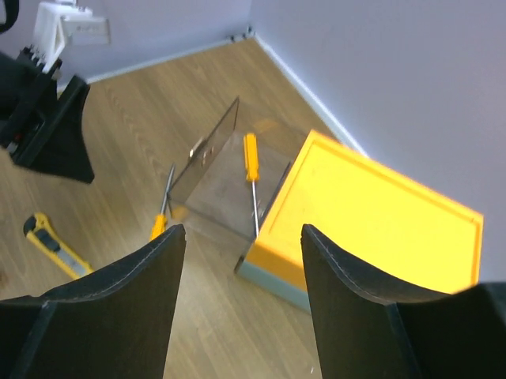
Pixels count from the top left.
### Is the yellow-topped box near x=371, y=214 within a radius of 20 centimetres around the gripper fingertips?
no

